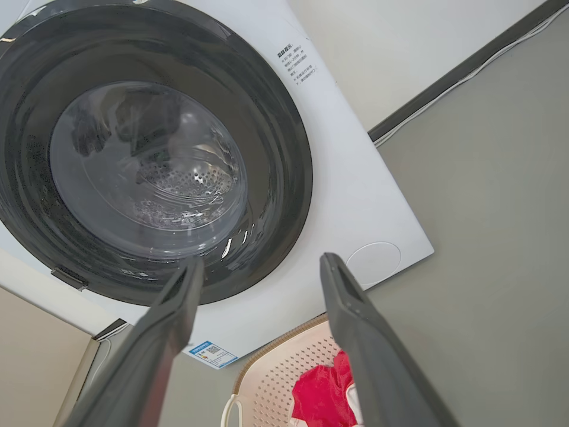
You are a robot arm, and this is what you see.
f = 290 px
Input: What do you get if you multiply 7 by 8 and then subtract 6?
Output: You get 50, because 7 times 8 is 56 and 56 minus 6 is 50.
Input: So how far is pixel (239, 91) from the laundry basket at (288, 367) (centimetres)?
Output: Straight line: 49.4 cm.
Input: What depth would a depth sensor at the camera report for the laundry basket at (288, 367) (centimetres)?
Output: Somewhere near 56.1 cm.
Input: Tell me the distance between the camera and pixel (112, 257). Answer in centimetres.
Output: Estimated at 50.6 cm.
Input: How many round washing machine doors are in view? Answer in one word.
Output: One
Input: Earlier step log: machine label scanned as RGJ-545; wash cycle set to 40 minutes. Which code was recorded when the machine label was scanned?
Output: The label was scanned as RGJ-545.
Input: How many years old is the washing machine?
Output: Can't tell from the photo.
Input: How distant is pixel (495, 114) from pixel (59, 137) (centimetres)?
Output: Close to 89.7 cm.
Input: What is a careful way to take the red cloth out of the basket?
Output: Grip a loose fold of the cloth gently and lift it straight up so it doesn't snag on the rim.
